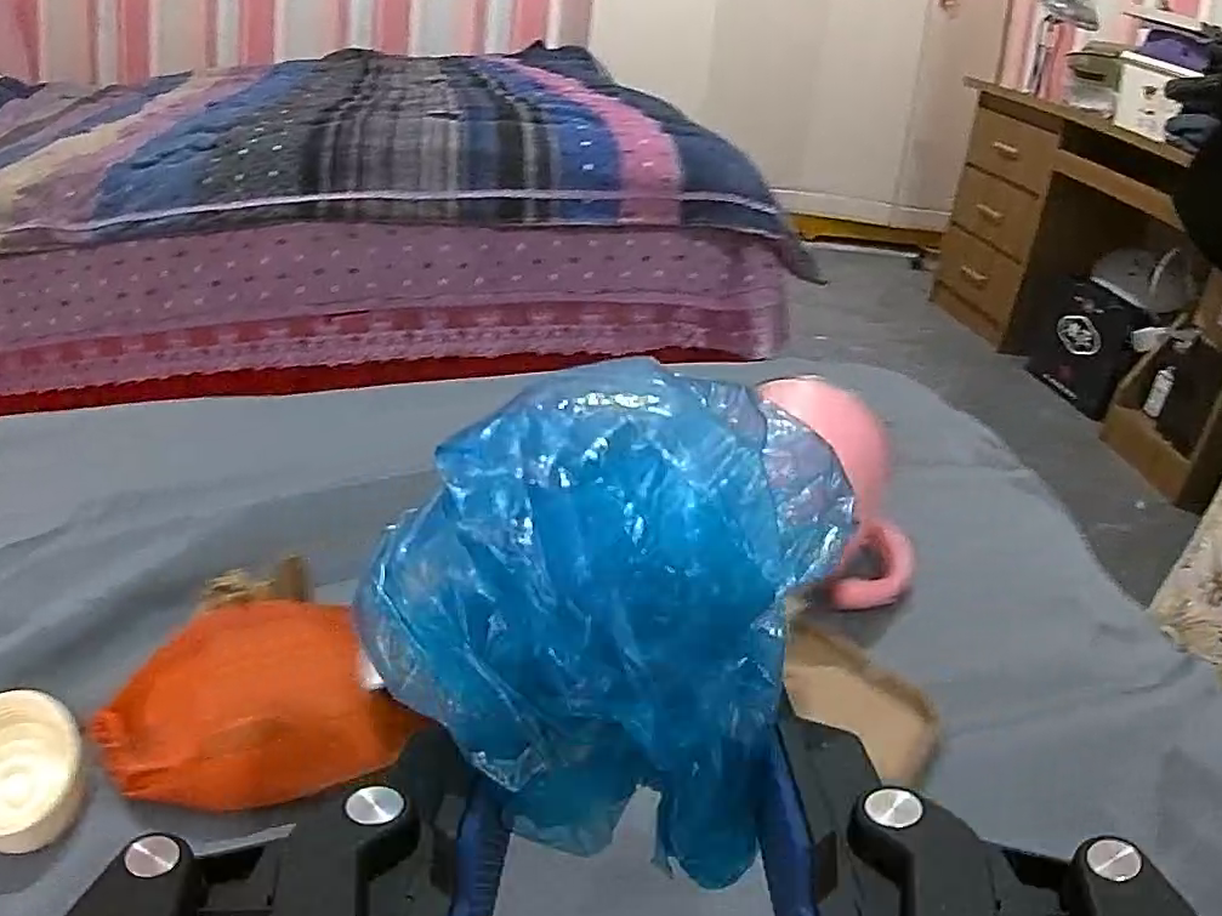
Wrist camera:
Query: How far do you reckon the crumpled blue plastic bag at (608,586) is from the orange cloth at (244,720)?
Result: 177 millimetres
Query: For a two-finger grasp, how wide is the crumpled blue plastic bag at (608,586)?
Result: 51 millimetres
Query: How far away from the viewer does the orange cloth at (244,720) sit?
Result: 199 millimetres
